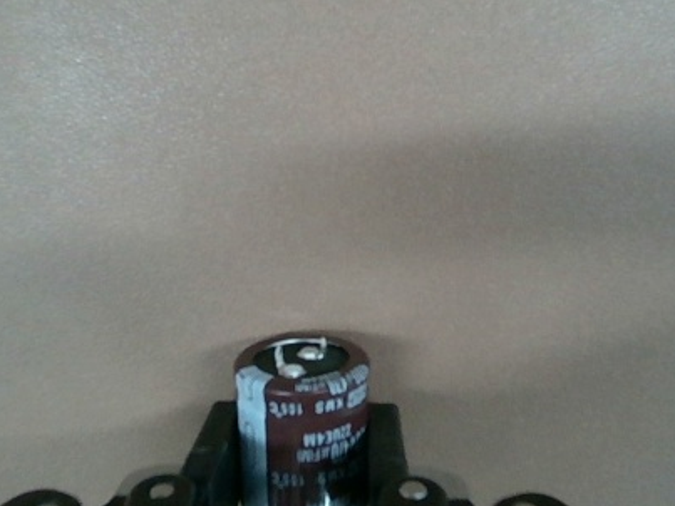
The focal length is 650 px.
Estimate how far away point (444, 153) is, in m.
0.159
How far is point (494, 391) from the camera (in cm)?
16.7
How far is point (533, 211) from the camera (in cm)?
16.1
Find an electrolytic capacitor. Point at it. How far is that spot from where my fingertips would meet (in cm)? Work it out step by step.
Where the fingertips would meet: pixel (302, 463), depth ≈ 16.4 cm
Electrolytic capacitor: pixel (304, 453), depth ≈ 13.5 cm
Forward = object depth − fingertip depth = 13.5 − 16.4 = -2.9 cm
Right of the fingertips ≈ 0.2 cm
Down from the fingertips ≈ -1.3 cm
Distance = √(forward² + right² + down²) = √((-2.9)² + 0.2² + (-1.3)²) = 3.2 cm
